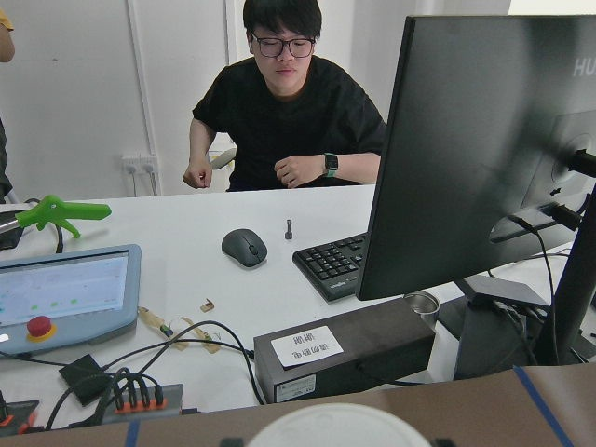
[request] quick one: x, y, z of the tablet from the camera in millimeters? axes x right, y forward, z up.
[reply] [-345, 670, -118]
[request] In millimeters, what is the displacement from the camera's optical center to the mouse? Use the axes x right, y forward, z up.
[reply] [-110, 811, -39]
